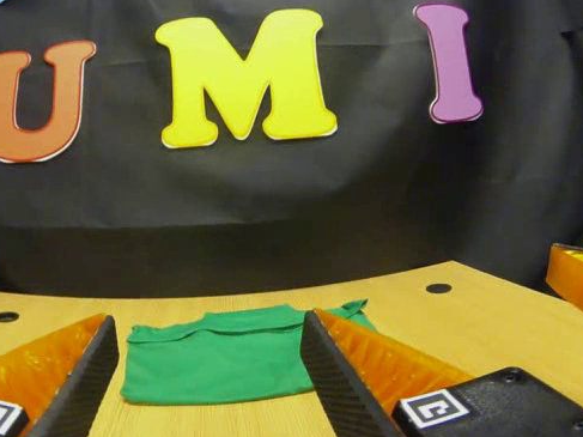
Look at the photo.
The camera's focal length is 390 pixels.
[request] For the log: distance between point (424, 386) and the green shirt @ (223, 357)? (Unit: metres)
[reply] About 0.442 m.
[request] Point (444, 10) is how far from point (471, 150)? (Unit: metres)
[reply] 0.350 m or so.
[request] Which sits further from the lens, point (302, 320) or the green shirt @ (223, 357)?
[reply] The more distant is point (302, 320).
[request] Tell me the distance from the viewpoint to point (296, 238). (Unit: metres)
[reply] About 0.738 m from the camera.
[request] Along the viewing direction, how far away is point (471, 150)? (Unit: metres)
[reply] It's 0.730 m away.
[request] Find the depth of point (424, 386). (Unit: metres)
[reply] The depth is 0.098 m.
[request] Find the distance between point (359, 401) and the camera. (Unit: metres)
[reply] I'd estimate 0.093 m.
